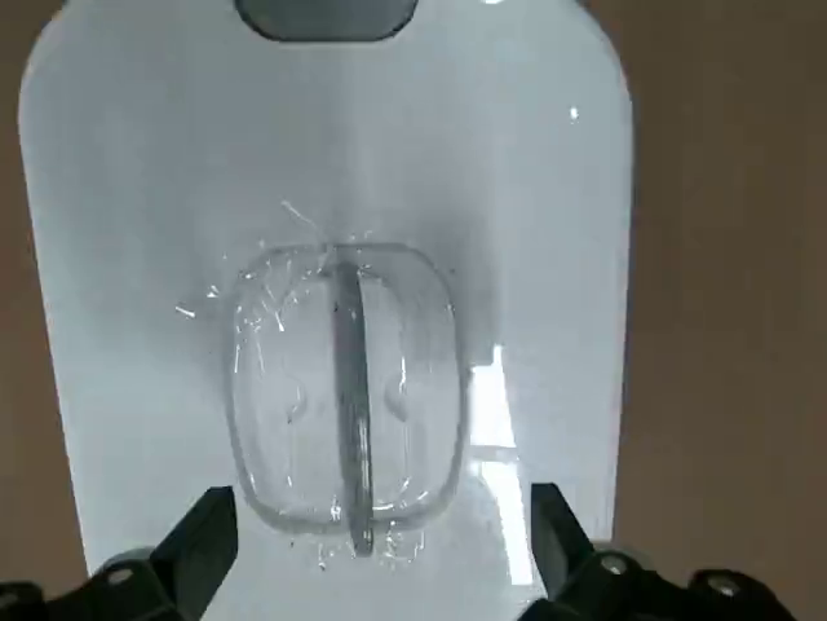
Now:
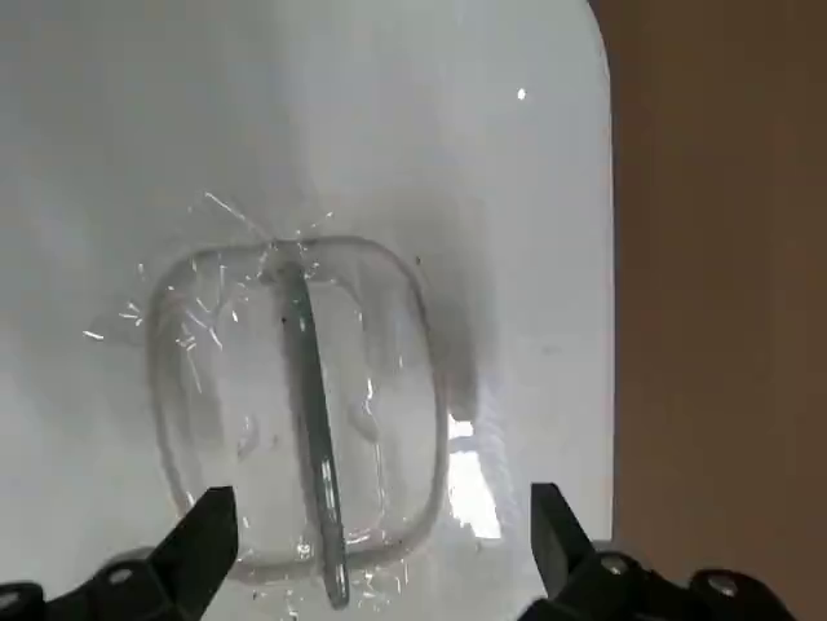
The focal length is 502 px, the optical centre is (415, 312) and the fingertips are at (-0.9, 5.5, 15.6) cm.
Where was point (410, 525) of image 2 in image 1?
[429, 500]
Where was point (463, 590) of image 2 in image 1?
[471, 563]
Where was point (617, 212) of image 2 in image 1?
[631, 234]
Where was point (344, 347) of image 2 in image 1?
[385, 335]
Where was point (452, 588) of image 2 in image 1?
[463, 559]
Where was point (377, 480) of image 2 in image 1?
[403, 455]
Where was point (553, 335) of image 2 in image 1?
[564, 340]
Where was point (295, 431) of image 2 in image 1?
[338, 405]
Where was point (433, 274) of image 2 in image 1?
[464, 281]
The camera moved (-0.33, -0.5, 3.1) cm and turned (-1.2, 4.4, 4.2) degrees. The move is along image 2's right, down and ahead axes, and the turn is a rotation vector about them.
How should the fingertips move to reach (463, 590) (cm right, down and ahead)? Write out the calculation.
Same point in image 1: (471, 563)
Lens distortion: small
With the camera's turn undone = (471, 563) rotated by (1.2, -4.4, -4.2) degrees = (449, 545)
Disparity in y = 545 - 590 = -45 px
Pixels from centre = 545 - 312 = 233 px
Depth = (focal length * move down - pixels from centre * move ahead) / disparity = (502 * (-0.5) - 233 * 3.1) / (-45) = (-251 - 722.3) / (-45) = -973.3 / (-45) = 21.6 cm
Right of the camera = (x - centre x) * depth / focal length = (463 - 415) * 21.6 / 502 = 2.1 cm
Down from the camera = (y - centre y) * depth / focal length = (590 - 312) * 21.6 / 502 = 12.0 cm
From the fingertips = (right, down, depth) - fingertips = (2.1, 12.0, 21.6) - (-0.9, 5.5, 15.6) = (3.0, 6.5, 6.0) cm
Would the fingertips close on that exact spot? no
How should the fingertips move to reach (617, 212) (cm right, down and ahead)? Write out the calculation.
Same point in image 1: (631, 234)
Lens distortion: small
With the camera's turn undone = (631, 234) rotated by (1.2, -4.4, -4.2) degrees = (581, 212)
Disparity in x = 581 - 617 = -36 px
Pixels from centre = 581 - 415 = 166 px
Depth = (focal length * move right - pixels from centre * move ahead) / disparity = (502 * (-0.33) - 166 * 3.1) / (-36) = (-165.66 - 514.6) / (-36) = -680.26 / (-36) = 18.9 cm
Right of the camera = (x - centre x) * depth / focal length = (617 - 415) * 18.9 / 502 = 7.6 cm
Down from the camera = (y - centre y) * depth / focal length = (212 - 312) * 18.9 / 502 = -3.8 cm
From the fingertips = (right, down, depth) - fingertips = (7.6, -3.8, 18.9) - (-0.9, 5.5, 15.6) = (8.5, -9.3, 3.3) cm
Would the fingertips close on that exact spot? no
